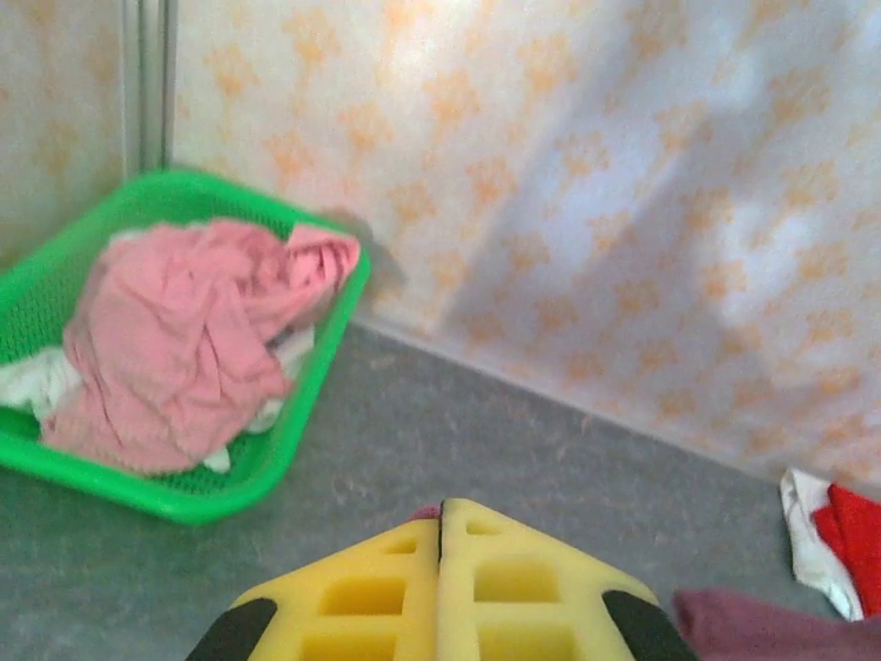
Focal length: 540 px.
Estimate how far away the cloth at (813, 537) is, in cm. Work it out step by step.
Actual size ≈ 17.3 cm
Opposite edges: (795, 469), (831, 604)
Size in pixels = √((831 − 795)² + (604 − 469)²) = 140 px
Depth = focal length × actual size ÷ size in pixels = 540 × 17.3 ÷ 140 = 66.7 cm
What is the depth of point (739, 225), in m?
0.559
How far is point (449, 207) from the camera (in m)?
0.598
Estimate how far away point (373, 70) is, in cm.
51.9
